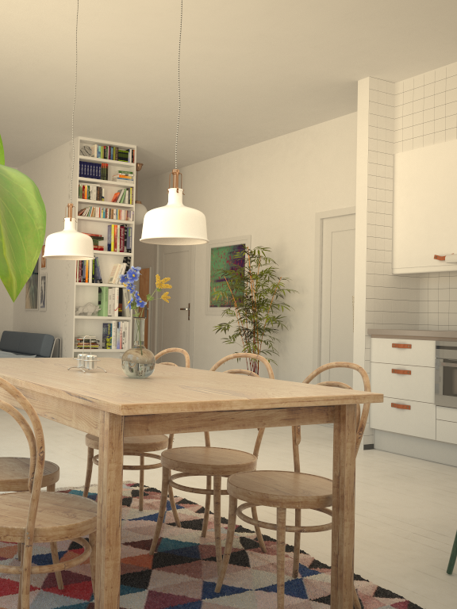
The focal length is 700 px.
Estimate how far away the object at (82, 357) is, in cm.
269.0
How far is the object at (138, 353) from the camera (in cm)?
246.2
